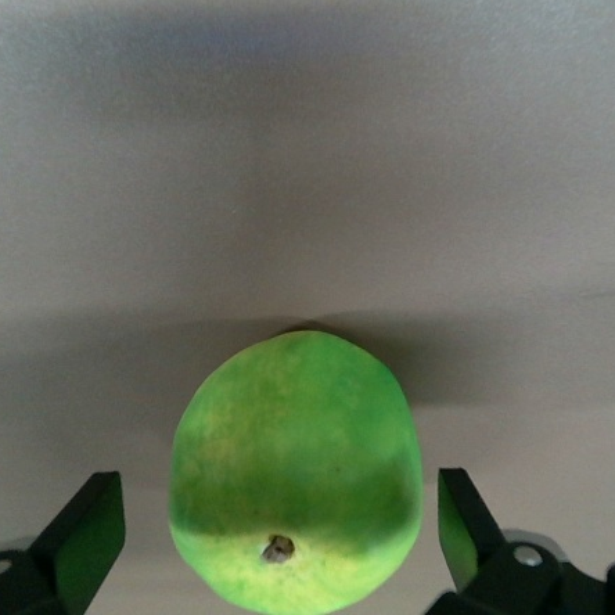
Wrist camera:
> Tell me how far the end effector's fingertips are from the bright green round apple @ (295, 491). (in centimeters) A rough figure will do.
about 3 centimetres
